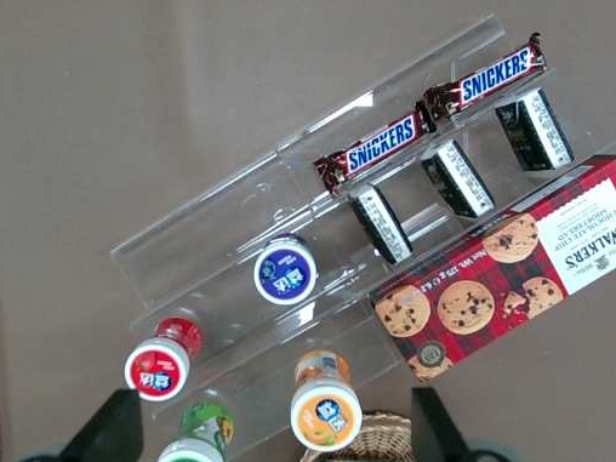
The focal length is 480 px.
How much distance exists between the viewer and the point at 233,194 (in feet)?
1.87

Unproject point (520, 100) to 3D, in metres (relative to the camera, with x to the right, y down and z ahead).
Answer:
(0.182, -0.112, 0.411)

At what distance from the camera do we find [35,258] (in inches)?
22.87

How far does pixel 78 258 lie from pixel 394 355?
1.268ft

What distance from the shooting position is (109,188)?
0.57 meters

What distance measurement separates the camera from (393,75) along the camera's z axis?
1.824ft

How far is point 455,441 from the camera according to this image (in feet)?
0.36

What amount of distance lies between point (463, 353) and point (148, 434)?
420mm

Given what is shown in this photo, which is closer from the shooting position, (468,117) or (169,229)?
(468,117)

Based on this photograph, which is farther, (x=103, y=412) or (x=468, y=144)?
(x=468, y=144)

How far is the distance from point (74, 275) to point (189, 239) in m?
0.15

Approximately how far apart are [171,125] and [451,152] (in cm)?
32.7

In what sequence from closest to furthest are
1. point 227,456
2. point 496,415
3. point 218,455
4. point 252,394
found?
point 218,455 → point 227,456 → point 252,394 → point 496,415

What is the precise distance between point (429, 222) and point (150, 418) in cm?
41.8

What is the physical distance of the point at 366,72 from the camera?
557mm

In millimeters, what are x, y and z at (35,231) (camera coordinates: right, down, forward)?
(-322, 0, 576)

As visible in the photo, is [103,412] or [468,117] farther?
[468,117]

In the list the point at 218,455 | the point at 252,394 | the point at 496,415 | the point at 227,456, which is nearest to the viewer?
the point at 218,455

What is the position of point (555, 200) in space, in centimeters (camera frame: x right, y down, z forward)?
(21.0, -2.6, 40.8)

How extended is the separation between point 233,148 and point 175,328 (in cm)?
21.8

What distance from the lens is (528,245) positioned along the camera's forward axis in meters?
0.41

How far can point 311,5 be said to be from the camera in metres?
0.55

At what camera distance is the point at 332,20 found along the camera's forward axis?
549 mm
